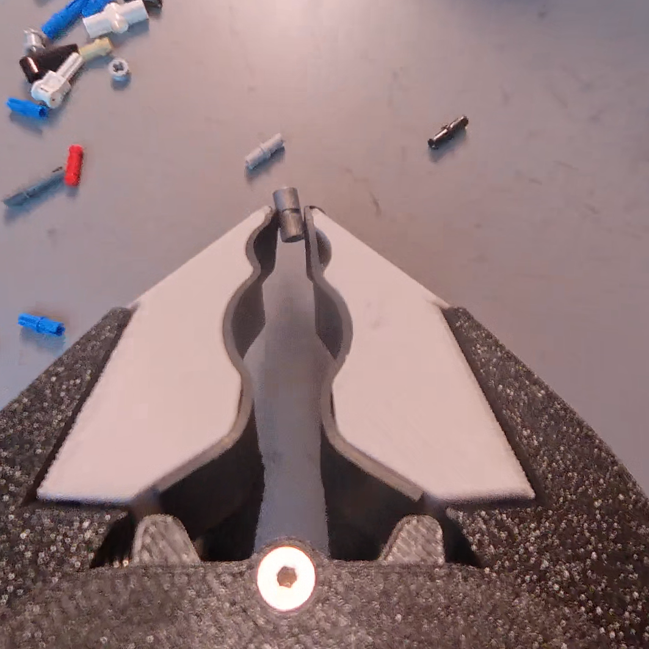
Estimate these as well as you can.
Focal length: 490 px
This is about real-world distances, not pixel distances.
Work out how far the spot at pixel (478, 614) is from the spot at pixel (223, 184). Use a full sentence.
The 3D distance between the spot at pixel (478, 614) and the spot at pixel (223, 184) comes to 15.4 cm.
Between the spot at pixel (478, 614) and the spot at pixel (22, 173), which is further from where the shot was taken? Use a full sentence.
In this photo, of the spot at pixel (22, 173) and the spot at pixel (478, 614), the more distant one is the spot at pixel (22, 173).
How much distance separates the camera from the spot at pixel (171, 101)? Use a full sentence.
From the viewpoint of this photo, the spot at pixel (171, 101) is 17.6 cm away.
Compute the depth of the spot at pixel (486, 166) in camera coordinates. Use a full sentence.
In this image, the depth of the spot at pixel (486, 166) is roughly 17.7 cm.
